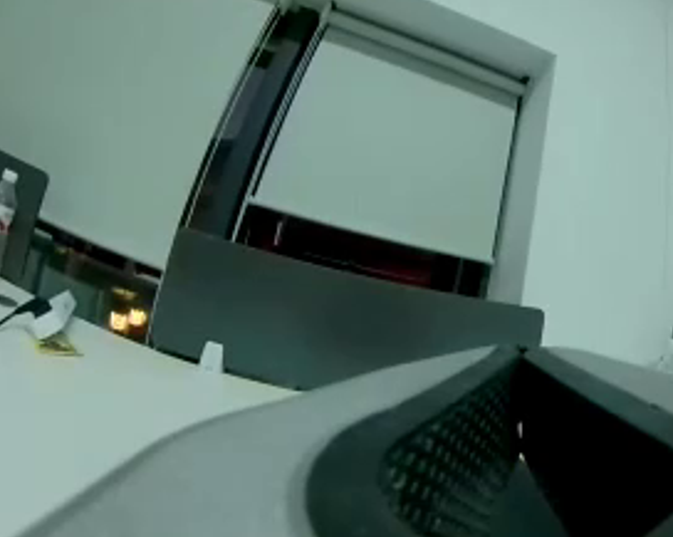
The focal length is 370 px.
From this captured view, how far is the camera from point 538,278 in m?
0.847

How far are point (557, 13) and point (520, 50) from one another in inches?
8.37

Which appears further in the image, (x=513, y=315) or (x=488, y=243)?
(x=488, y=243)

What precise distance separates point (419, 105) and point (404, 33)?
243mm

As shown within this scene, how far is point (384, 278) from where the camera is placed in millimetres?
1079

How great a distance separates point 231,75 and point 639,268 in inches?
51.36

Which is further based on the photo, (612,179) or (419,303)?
(612,179)

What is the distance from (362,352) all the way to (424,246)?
39.3 centimetres

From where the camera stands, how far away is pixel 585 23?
33.83 inches

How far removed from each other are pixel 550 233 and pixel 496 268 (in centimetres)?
22.0

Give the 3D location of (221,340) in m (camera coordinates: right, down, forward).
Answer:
(-0.222, 0.139, 0.793)

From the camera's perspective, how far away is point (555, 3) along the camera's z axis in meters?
0.856

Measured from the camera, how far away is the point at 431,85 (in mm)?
1045

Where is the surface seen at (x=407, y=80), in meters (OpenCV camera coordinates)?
(0.181, -0.563, 1.043)

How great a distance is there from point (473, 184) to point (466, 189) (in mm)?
29

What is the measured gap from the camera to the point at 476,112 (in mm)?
1045

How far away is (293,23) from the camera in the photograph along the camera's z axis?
107.1cm

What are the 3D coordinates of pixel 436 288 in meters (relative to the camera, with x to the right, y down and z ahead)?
(0.279, 0.063, 1.082)

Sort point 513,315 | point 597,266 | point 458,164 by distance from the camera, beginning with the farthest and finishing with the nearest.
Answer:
point 458,164 > point 597,266 > point 513,315

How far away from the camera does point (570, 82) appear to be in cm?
85.4

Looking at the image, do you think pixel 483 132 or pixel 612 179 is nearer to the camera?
pixel 612 179

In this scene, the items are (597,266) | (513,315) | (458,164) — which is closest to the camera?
(513,315)

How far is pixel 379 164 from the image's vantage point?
104.2cm
